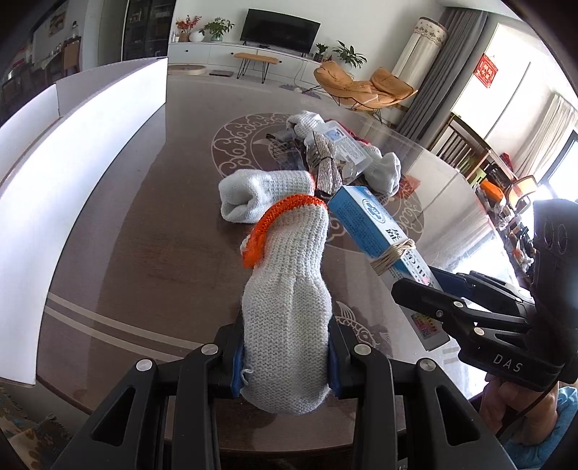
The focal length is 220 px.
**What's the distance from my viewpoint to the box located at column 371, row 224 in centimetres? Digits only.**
16.1

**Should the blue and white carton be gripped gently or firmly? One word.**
Gently

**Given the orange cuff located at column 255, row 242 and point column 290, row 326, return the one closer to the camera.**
point column 290, row 326

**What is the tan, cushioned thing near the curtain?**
A lounge chair

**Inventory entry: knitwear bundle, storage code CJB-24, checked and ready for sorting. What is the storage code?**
The storage code is CJB-24.

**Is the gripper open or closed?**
Open

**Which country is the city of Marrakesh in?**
Marrakesh is in Morocco.

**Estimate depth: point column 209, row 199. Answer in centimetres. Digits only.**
22.0

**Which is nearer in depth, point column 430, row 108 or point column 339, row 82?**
point column 339, row 82

